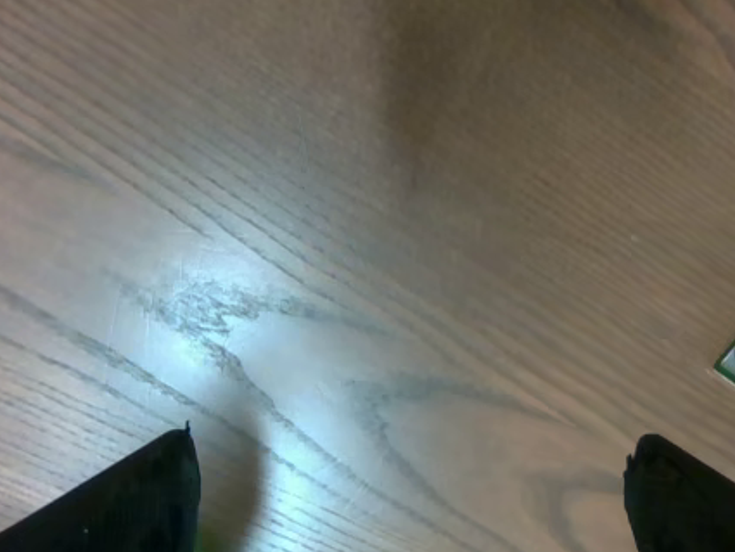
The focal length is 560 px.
Camera-to-spot at pixel column 479, row 78 range? Reply in plain English. Answer: It's roughly 24.5 centimeters from the lens.
Please tell me the depth of the spot at pixel column 71, row 291 as seen from the camera. Reply in plain English. Answer: Looks like 26.5 centimeters.
what is distance of the spot at pixel column 677, row 282 to the camera
Reply in plain English. Answer: Looks like 27.0 centimeters.
Where along the depth axis is the spot at pixel column 161, row 192, counting from the camera? Reply in plain English. Answer: It's roughly 25.5 centimeters from the lens.
Depth to the spot at pixel column 59, row 168, please. Reply in plain English. Answer: Maybe 25.1 centimeters.
